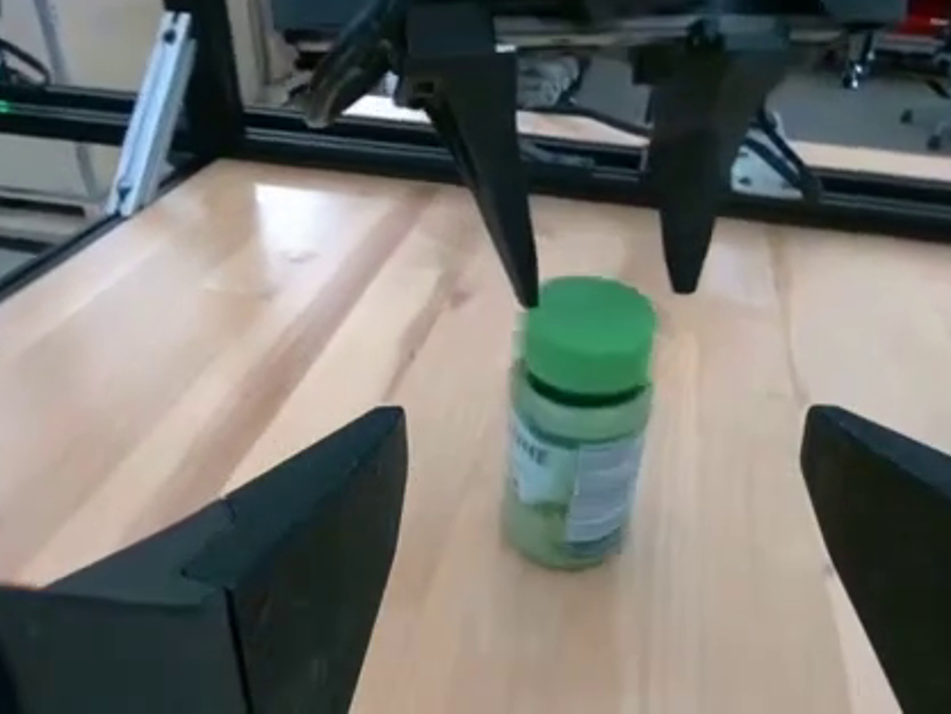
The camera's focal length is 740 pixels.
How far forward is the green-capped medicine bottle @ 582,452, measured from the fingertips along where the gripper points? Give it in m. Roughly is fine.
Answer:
0.11 m.
